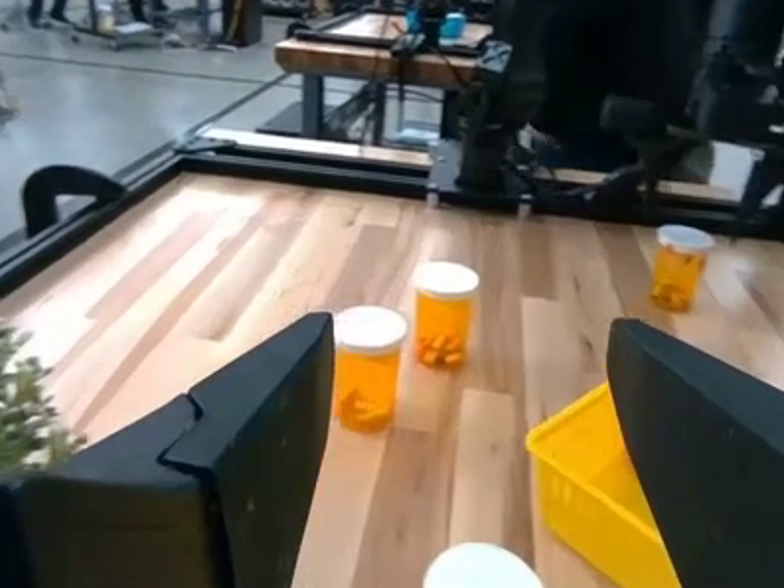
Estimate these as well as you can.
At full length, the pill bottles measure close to 8 cm.
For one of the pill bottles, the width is 4 cm.
